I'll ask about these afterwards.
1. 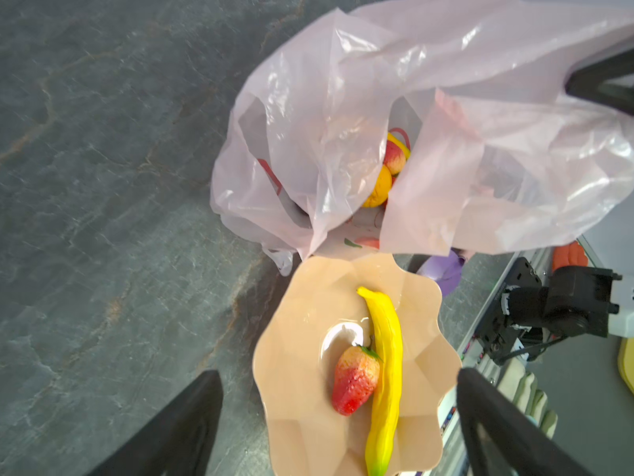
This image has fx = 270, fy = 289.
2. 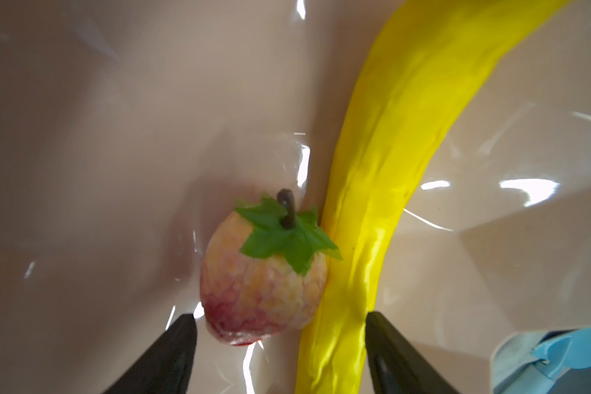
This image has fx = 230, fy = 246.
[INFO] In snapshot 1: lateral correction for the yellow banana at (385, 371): right
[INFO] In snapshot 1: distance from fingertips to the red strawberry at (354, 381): 9 inches
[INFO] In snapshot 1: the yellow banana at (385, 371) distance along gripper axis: 6 inches
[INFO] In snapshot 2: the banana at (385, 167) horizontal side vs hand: right
